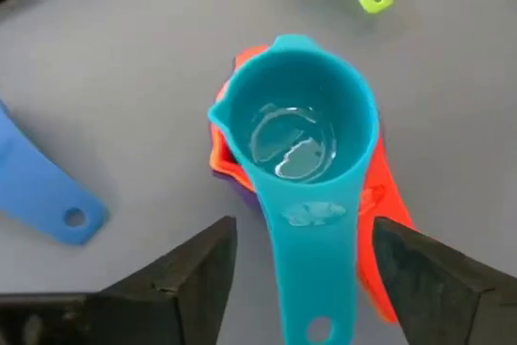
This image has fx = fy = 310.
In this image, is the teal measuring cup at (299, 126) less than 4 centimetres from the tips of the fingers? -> No
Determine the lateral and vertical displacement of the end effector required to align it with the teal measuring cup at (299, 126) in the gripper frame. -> 0.1 centimetres to the right; 2.4 centimetres up
